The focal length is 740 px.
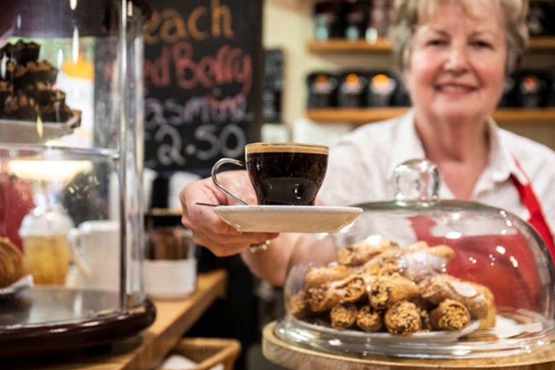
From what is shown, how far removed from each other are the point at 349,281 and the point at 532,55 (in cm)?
365

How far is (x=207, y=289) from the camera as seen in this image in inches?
94.0

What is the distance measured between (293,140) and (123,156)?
296 cm

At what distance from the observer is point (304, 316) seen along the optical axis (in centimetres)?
109

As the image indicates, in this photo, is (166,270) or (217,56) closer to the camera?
(166,270)

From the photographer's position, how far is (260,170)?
2.80 feet

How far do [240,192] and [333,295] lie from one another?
0.20 metres

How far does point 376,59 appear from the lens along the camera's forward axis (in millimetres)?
4288

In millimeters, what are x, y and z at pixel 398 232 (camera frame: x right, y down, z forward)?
(182, 72, 1116)

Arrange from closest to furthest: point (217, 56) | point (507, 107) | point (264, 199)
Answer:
point (264, 199), point (217, 56), point (507, 107)

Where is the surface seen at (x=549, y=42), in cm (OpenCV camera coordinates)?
(147, -77, 402)

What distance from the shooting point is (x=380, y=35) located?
4097 millimetres

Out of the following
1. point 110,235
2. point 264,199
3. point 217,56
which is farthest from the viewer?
point 217,56

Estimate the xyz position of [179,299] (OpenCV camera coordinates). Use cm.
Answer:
(-28, 32, 207)

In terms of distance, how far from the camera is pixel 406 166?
3.73 feet

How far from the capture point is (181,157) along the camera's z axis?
3118 mm

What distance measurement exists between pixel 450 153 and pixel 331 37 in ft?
7.70

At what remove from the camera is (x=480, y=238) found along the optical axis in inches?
43.3

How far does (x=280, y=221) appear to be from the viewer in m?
0.79

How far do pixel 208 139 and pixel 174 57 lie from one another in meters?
0.38

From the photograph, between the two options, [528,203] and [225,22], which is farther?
[225,22]

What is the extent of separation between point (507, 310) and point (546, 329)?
59mm

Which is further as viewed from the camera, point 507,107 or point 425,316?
point 507,107
